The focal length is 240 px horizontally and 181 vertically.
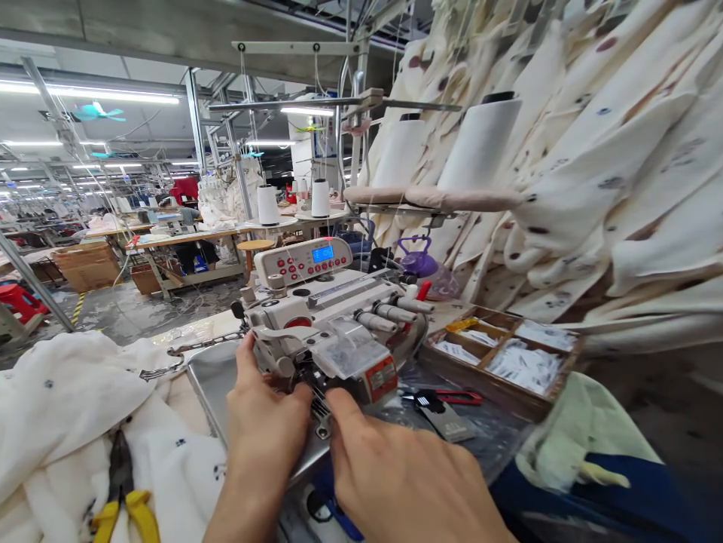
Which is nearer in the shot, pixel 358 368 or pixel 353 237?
pixel 358 368

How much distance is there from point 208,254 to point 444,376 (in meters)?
2.434

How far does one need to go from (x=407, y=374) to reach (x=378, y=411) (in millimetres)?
103

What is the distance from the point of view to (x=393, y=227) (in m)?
0.824

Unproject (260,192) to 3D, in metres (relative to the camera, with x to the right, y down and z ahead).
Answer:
(-0.209, -0.230, 0.468)

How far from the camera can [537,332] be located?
514 millimetres

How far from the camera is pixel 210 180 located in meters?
2.110

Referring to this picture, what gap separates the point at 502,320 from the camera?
0.564 metres

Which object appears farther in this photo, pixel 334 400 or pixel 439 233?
pixel 439 233

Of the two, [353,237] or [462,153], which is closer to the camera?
[462,153]

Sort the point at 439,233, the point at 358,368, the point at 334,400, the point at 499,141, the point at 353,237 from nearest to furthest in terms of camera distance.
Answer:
the point at 358,368 < the point at 334,400 < the point at 499,141 < the point at 353,237 < the point at 439,233

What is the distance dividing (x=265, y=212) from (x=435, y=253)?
0.469m

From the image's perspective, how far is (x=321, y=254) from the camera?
1.108ft

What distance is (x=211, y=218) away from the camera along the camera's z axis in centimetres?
180.4

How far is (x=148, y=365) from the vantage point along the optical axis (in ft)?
1.000

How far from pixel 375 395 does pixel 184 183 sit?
3833mm

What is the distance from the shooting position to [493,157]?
1.452 ft

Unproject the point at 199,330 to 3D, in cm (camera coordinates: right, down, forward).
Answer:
(-35.7, 18.3, 45.6)

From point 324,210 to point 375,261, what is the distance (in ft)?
0.851

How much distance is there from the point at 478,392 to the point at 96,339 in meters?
0.587

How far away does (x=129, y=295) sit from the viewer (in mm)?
1904

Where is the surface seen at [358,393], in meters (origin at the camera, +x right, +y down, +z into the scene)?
(-0.005, 0.189, 0.294)

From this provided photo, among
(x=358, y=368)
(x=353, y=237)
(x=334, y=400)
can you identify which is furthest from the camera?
(x=353, y=237)
